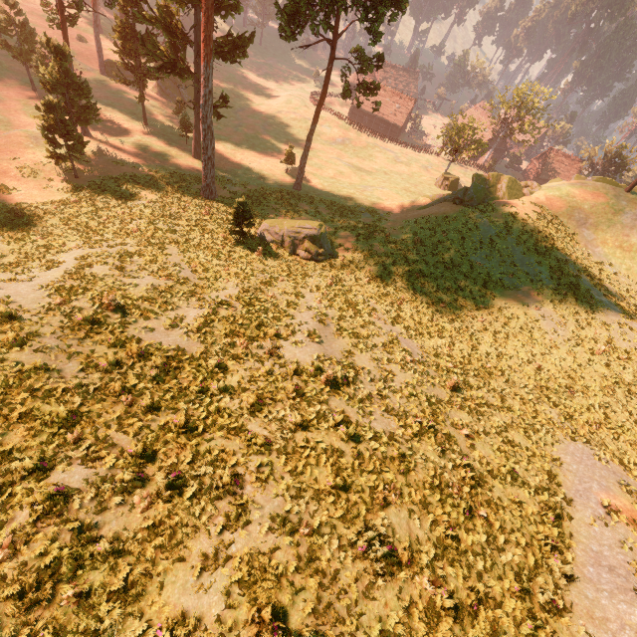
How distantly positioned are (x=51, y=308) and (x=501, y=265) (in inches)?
1141

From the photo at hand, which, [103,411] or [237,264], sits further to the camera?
[237,264]

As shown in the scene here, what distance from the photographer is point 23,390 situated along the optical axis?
8711 millimetres

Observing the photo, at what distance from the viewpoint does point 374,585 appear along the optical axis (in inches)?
273

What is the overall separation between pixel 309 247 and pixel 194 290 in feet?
36.6

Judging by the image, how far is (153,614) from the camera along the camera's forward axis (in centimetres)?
583

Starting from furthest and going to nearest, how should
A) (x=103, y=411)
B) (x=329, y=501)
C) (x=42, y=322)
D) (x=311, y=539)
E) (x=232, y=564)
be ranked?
(x=42, y=322)
(x=103, y=411)
(x=329, y=501)
(x=311, y=539)
(x=232, y=564)

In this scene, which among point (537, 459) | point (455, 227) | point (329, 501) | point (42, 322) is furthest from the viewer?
point (455, 227)

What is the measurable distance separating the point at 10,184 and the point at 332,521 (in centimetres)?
3315

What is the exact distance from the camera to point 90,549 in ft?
20.6

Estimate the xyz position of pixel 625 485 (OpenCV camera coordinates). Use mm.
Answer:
(12194, 6621, 12648)

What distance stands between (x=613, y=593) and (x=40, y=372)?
678 inches

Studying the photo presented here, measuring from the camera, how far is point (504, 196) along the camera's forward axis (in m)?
31.9

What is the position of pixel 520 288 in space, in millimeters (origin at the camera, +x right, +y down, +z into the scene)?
(15504, -2335, 24500)

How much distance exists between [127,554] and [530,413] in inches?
683

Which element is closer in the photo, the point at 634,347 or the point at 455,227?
the point at 634,347

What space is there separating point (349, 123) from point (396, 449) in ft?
219

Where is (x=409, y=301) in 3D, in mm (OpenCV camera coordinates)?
(6644, -1271, 23234)

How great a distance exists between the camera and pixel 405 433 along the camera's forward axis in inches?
444

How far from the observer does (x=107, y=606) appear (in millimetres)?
5703

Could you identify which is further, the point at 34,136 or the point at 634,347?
the point at 34,136

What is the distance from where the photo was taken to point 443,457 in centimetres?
1105

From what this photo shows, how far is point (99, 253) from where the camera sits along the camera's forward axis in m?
18.2
